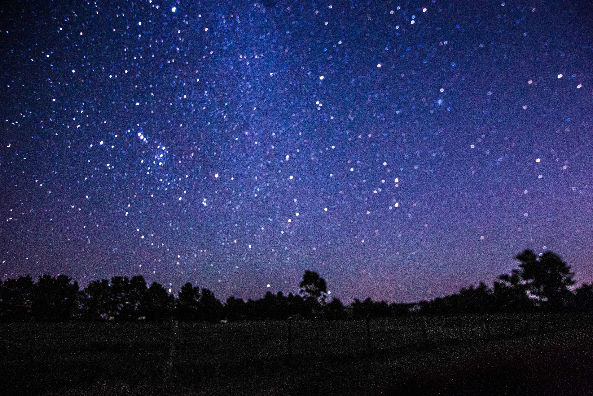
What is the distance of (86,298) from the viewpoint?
170ft

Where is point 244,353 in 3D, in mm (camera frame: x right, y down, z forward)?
(-2031, 6136, 11672)

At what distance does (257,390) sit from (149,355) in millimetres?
6390

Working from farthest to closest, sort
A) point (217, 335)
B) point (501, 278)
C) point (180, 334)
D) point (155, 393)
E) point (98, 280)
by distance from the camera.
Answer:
point (501, 278) → point (98, 280) → point (217, 335) → point (180, 334) → point (155, 393)

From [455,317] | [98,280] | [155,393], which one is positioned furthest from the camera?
[98,280]

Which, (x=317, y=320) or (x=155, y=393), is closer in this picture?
(x=155, y=393)

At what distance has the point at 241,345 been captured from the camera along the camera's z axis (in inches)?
524

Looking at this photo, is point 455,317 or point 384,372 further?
point 455,317

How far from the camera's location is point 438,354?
1147 cm

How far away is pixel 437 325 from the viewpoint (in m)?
35.8

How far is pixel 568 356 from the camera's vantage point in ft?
29.3

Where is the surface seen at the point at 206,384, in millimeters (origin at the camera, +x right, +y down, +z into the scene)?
(-2110, 4385, 6977)

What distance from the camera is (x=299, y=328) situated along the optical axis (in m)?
27.2

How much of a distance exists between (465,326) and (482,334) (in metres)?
12.3

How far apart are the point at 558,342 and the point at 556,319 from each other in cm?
2784

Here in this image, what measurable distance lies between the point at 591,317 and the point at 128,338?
2004 inches

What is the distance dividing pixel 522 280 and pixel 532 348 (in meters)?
76.9

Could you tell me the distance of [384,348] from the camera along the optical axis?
506 inches

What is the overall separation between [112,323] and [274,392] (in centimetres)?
3133

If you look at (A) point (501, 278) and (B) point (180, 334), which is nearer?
(B) point (180, 334)

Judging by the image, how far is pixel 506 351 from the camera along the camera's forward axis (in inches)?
438

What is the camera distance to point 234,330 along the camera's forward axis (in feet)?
63.9

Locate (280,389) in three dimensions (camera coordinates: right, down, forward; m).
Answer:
(-0.37, 4.37, 6.77)
